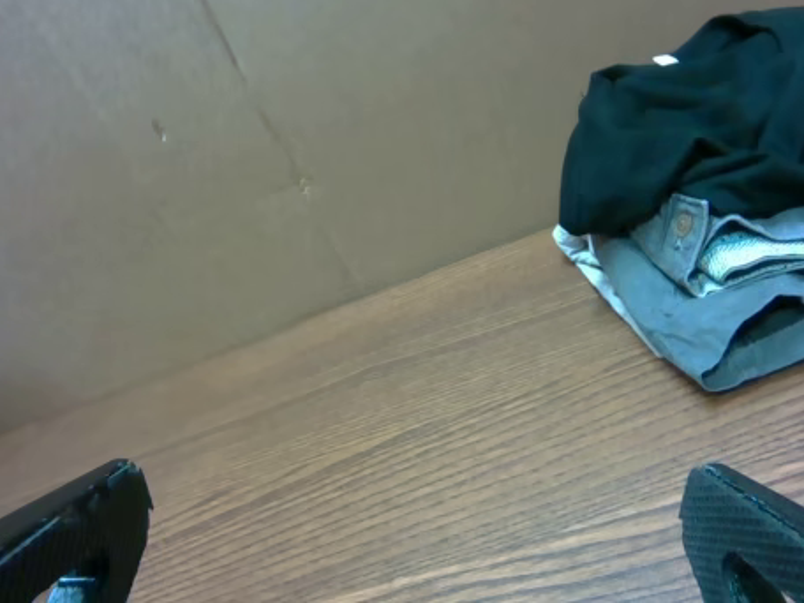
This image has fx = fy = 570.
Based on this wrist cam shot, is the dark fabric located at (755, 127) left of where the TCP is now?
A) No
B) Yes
A)
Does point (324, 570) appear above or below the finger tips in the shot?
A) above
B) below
B)
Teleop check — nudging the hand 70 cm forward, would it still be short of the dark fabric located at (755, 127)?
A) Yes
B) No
B)
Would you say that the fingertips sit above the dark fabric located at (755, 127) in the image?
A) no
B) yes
A)
